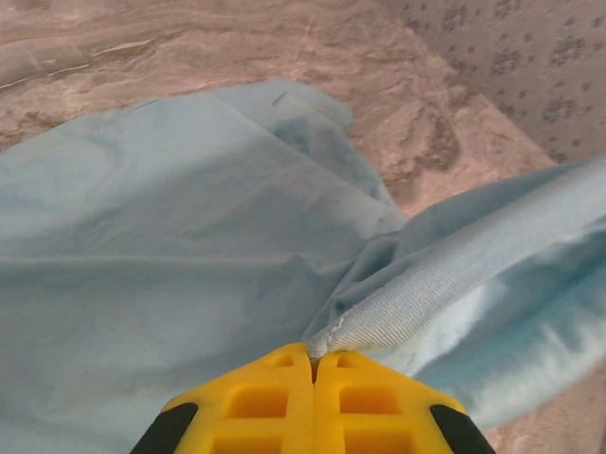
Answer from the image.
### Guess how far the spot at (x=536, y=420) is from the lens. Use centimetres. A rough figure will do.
roughly 33 centimetres

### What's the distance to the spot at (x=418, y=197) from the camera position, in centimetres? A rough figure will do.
roughly 42 centimetres

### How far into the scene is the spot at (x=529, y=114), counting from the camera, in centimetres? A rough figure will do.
roughly 62 centimetres

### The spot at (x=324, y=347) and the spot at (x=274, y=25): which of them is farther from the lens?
the spot at (x=274, y=25)

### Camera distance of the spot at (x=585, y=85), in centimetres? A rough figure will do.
roughly 55 centimetres

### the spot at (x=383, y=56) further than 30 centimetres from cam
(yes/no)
yes

